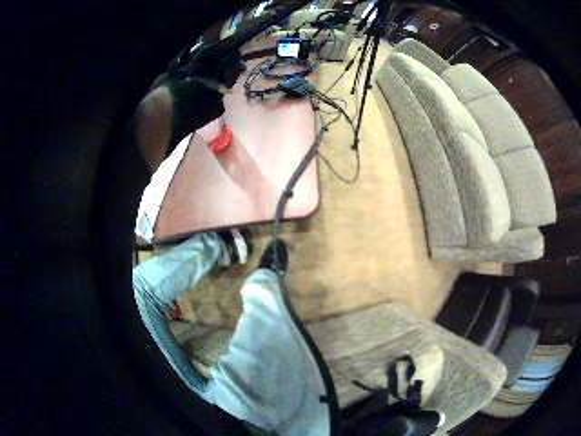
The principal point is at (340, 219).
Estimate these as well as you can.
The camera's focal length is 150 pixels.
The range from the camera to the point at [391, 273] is 80.9 centimeters.
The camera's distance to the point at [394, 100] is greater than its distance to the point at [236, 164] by 70.8 centimeters.
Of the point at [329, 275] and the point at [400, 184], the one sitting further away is the point at [400, 184].
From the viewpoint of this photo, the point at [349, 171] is 83.2 centimeters away.
